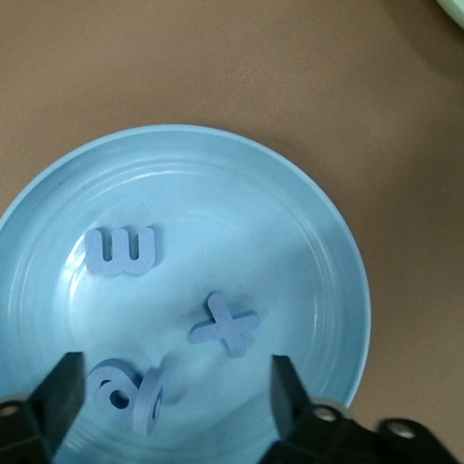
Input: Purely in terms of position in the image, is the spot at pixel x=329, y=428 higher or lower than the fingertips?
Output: In the image, the spot at pixel x=329, y=428 appears lower than the fingertips.
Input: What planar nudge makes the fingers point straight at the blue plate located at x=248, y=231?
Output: Shift it 3.6 centimeters to the right and 6.1 centimeters up.
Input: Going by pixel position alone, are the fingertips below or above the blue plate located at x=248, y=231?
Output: In the camera image, the fingertips are below the blue plate located at x=248, y=231.
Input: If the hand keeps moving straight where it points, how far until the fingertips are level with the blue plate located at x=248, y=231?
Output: Roughly 4.5 centimeters ahead of the tips.
